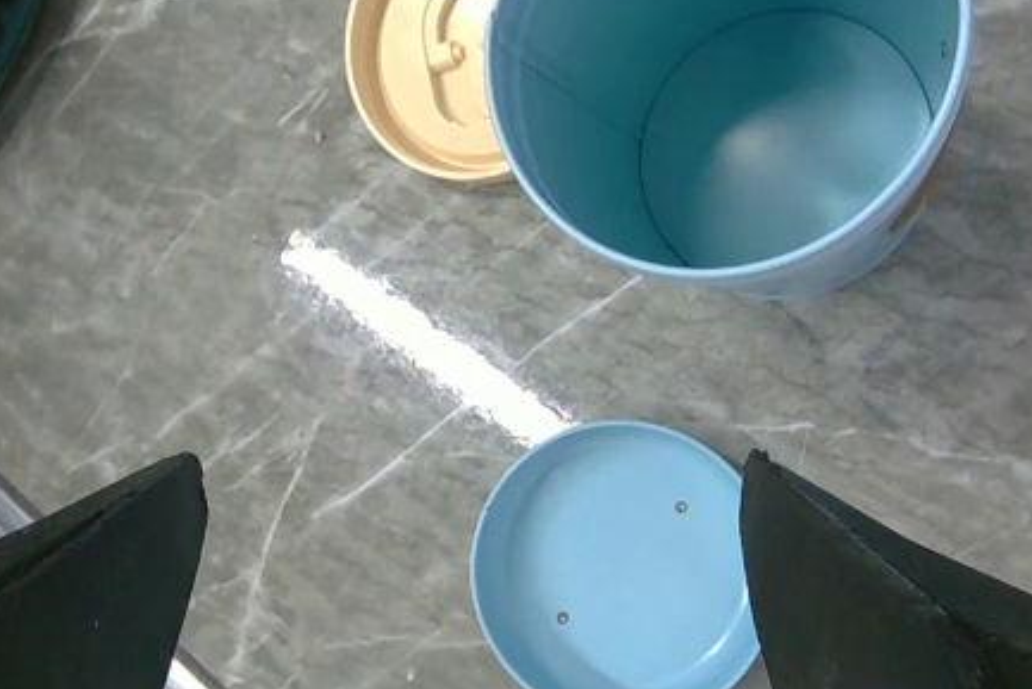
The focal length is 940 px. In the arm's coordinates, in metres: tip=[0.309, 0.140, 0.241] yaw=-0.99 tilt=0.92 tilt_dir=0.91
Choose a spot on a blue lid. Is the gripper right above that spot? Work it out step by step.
Blue lid: at (606, 551)
Going straight down, the gripper lands at: (725, 397)
Error right in the image ≈ -0.044 m
Error up in the image ≈ -0.061 m
Image right, in the arm's axes = (cos(yaw), sin(yaw)) = (cos(-0.99), sin(-0.99)) = (0.549, -0.836)
Image up, in the arm's axes = (-sin(yaw), cos(yaw)) = (0.836, 0.549)
Move = error right · image right + error up · image up = -0.044 · (0.549, -0.836) + (-0.061) · (0.836, 0.549) = (-0.075, 0.003) m
New position = tip + move = (0.309, 0.140) + (-0.075, 0.003) = (0.234, 0.143) m
Distance to move = √((-0.075)² + 0.003²) = 0.075 m
Lined up (within 0.02 m)? 0.075 ≥ 0.02, so no
